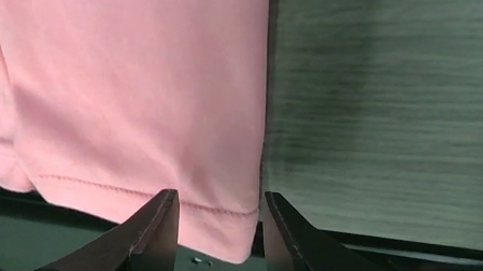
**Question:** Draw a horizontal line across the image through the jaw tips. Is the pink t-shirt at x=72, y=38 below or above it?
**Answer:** The pink t-shirt at x=72, y=38 appears above the jaw tips in the image.

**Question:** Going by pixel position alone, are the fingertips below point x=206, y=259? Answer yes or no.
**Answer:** No.

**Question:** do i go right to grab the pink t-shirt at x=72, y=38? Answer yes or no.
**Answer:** no

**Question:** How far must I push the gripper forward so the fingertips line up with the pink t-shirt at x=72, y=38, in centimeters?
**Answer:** 4.4 cm in the pointing direction.

